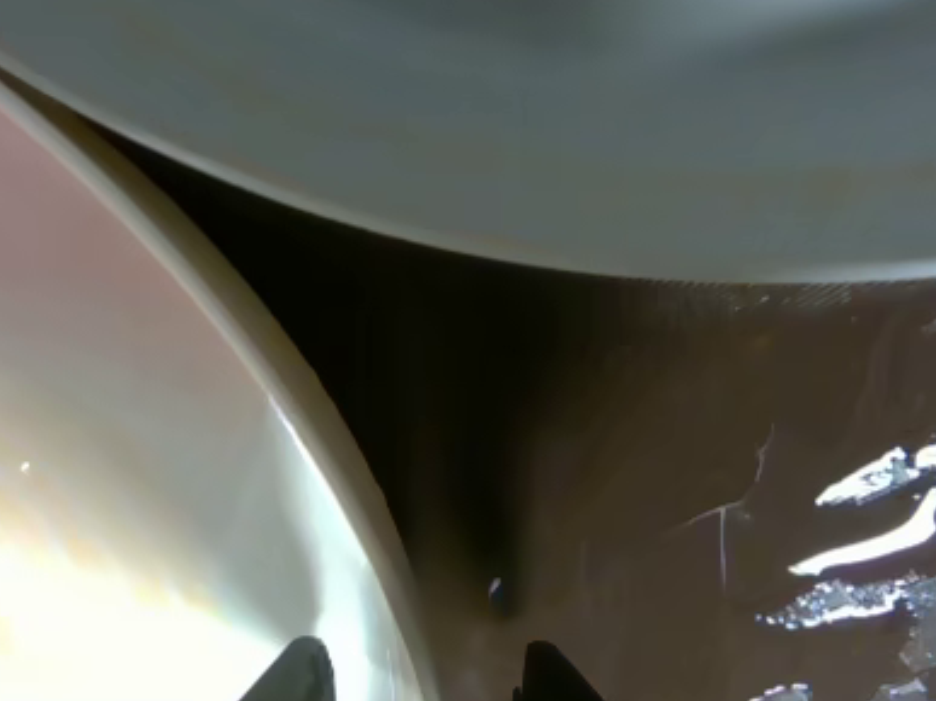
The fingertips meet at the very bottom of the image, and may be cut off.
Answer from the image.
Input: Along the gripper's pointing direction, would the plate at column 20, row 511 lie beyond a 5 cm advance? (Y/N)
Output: N.
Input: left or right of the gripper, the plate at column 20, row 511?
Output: Left.
